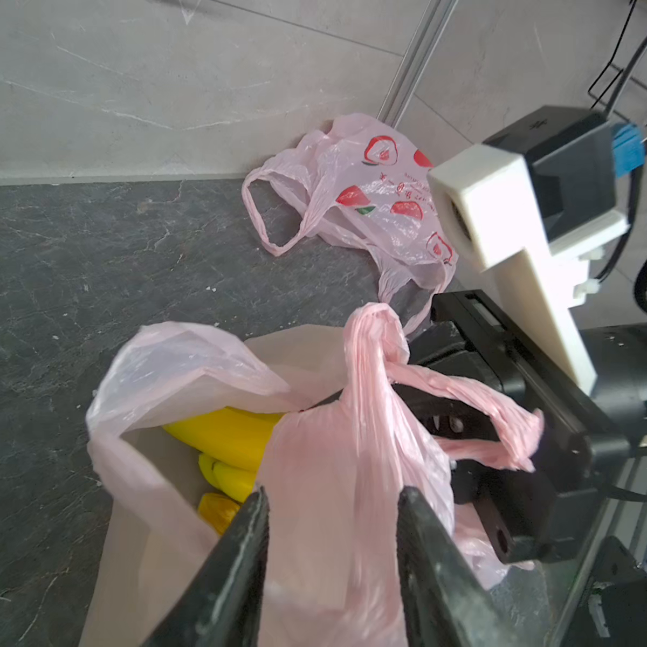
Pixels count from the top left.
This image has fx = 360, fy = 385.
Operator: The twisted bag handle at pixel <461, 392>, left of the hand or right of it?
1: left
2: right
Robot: 2
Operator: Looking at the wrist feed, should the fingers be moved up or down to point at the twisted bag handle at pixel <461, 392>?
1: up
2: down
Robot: 1
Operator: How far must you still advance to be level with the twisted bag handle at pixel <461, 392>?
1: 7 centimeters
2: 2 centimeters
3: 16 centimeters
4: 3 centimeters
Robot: 4
